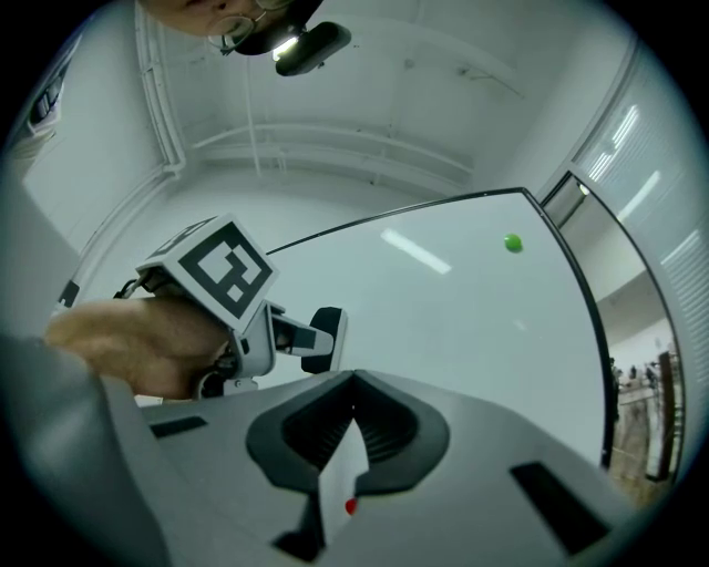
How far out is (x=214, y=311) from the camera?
0.245 feet

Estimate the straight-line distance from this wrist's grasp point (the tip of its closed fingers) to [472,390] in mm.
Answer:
156

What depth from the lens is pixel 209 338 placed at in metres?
0.083

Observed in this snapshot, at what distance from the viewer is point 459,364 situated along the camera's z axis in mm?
167

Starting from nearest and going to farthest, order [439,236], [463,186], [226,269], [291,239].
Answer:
[226,269]
[439,236]
[291,239]
[463,186]

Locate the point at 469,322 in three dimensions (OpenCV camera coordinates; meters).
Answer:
(0.144, 0.050, 0.188)

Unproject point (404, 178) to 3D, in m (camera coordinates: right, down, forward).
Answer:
(0.571, -1.223, 1.731)

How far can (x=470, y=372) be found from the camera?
0.157m

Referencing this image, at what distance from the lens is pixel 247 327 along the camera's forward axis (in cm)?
9.3

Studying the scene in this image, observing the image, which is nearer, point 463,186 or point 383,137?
point 383,137

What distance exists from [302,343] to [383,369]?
0.117 meters

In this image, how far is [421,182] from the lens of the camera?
172.6 cm

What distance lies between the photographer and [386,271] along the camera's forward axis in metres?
0.295

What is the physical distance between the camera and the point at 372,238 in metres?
0.361

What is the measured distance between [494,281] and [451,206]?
0.645 ft

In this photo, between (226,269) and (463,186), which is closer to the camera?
(226,269)

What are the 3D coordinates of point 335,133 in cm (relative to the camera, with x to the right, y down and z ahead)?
(-23.5, -169.3, 150.9)

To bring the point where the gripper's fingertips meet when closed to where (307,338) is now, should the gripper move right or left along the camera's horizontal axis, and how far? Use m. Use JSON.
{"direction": "left", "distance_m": 0.041}

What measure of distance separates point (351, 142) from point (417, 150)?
2.428 feet

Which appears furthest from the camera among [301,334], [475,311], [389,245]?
[389,245]

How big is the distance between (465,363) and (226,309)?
0.763ft

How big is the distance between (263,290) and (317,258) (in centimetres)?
31.6

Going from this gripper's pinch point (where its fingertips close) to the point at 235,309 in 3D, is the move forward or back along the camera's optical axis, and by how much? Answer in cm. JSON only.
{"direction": "back", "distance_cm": 2.0}

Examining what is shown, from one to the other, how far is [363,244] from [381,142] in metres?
1.929

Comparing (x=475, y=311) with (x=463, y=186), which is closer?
(x=475, y=311)

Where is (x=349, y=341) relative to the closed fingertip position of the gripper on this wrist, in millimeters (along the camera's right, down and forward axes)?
(-3, 37, 145)

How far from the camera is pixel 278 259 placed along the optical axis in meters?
0.520
